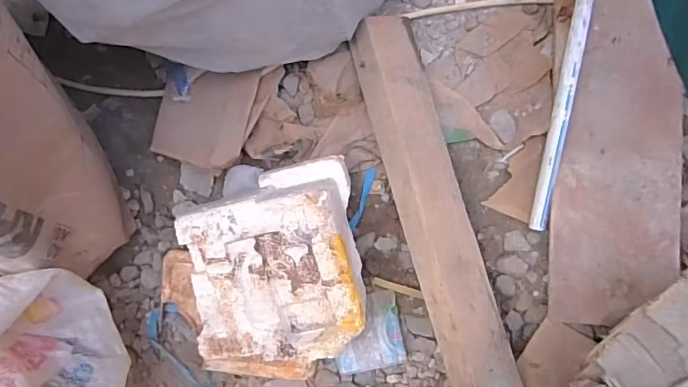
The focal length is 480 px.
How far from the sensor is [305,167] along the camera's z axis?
498mm

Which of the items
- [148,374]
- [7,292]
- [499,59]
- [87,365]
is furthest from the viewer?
[148,374]

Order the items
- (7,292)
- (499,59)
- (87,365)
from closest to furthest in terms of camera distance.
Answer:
1. (7,292)
2. (87,365)
3. (499,59)

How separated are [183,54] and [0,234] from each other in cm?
20.6

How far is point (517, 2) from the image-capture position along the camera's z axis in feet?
1.729

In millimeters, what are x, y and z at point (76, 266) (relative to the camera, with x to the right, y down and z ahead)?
(-270, 73, 477)

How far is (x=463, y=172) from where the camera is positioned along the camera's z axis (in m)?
0.546

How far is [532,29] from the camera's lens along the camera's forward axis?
1.728ft

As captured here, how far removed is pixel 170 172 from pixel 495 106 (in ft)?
1.236

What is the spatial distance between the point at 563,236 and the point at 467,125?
152 millimetres

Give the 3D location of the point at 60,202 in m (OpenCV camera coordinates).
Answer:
(-0.249, 0.008, 0.414)

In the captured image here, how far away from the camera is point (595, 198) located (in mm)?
512

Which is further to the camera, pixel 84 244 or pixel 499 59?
pixel 499 59

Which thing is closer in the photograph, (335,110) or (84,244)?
(84,244)

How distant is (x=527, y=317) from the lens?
52.9cm

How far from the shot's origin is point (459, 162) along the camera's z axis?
0.546 m

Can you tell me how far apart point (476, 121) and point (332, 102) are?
0.157m

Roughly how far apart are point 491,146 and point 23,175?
44.1 centimetres

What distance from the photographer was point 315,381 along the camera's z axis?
0.545 m

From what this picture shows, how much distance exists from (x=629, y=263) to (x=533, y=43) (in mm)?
249

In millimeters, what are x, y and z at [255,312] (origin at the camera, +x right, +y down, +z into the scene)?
(-89, 119, 482)

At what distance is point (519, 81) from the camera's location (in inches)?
20.65

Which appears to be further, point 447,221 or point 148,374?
point 148,374
